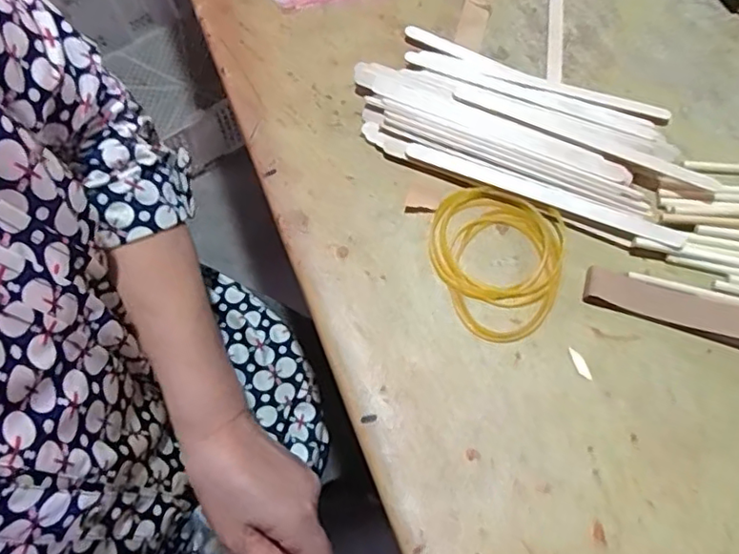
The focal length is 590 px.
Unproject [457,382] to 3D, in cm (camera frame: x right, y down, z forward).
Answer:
(4.3, 5.1, 29.6)

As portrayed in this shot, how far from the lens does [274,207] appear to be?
33.8 cm

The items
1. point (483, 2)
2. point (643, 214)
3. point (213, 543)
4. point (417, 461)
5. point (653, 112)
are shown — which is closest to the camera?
point (417, 461)

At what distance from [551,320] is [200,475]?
23.4 centimetres

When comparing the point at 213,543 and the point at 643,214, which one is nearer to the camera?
the point at 643,214

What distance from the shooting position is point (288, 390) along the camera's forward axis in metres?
0.478

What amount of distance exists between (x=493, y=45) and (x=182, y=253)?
252 mm

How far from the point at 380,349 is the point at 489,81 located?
7.23 inches

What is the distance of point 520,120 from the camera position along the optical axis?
348mm

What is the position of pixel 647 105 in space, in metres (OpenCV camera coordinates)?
(0.172, -0.107, 0.361)

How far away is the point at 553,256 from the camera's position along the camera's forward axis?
0.325m

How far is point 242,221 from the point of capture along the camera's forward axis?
1.208 meters

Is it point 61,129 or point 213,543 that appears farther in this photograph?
point 213,543

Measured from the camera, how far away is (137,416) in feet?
1.208

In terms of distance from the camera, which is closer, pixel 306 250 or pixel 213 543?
pixel 306 250

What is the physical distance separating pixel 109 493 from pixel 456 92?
0.301m

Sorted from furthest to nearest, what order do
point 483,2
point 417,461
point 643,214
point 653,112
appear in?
point 483,2 → point 653,112 → point 643,214 → point 417,461

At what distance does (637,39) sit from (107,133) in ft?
1.165

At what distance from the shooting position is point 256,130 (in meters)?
0.363

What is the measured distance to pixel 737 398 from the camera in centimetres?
29.3

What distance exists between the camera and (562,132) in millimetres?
342

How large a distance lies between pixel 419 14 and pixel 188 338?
0.881ft

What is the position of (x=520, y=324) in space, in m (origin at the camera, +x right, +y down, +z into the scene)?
(0.078, 0.024, 0.309)
